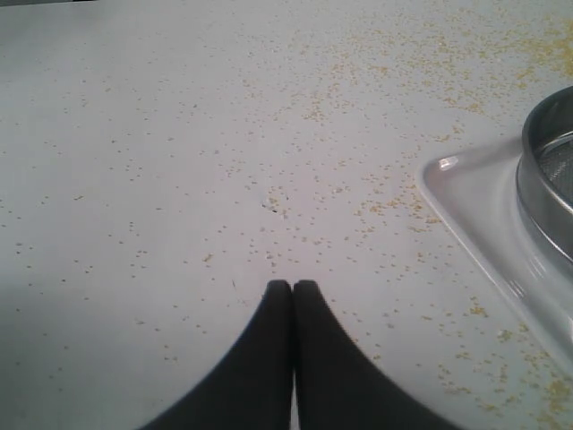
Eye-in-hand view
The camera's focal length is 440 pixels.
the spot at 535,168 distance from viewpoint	26.8 cm
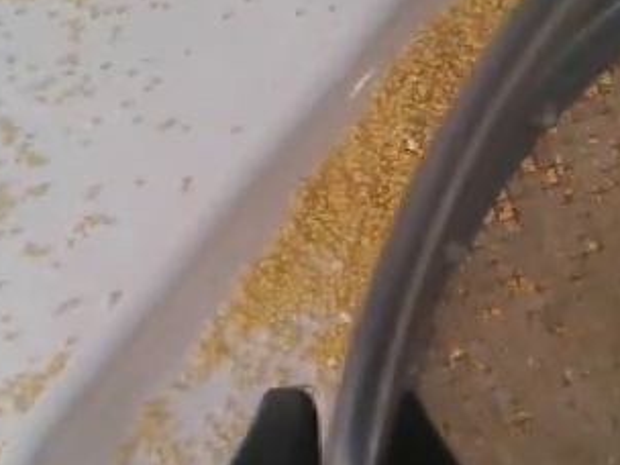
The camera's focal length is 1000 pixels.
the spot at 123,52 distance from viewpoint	23.2 cm
